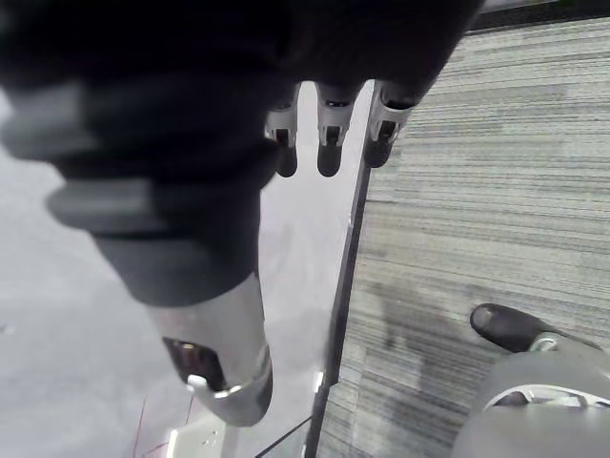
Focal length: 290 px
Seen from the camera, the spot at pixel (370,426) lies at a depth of 0.593 m.
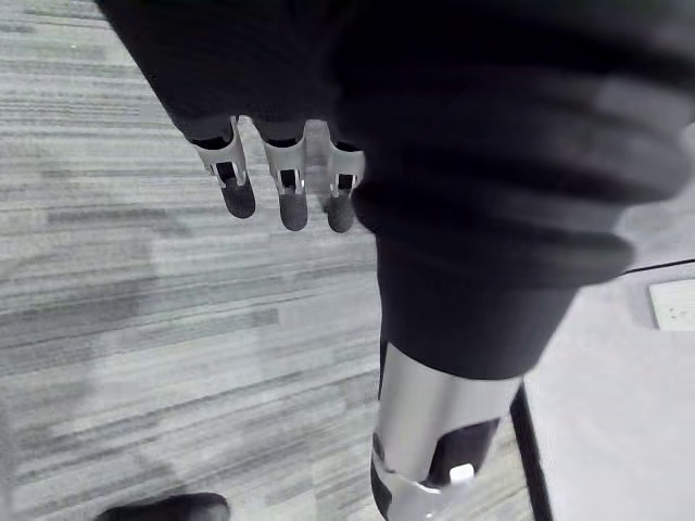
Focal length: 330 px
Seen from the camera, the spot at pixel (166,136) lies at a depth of 0.592 m.
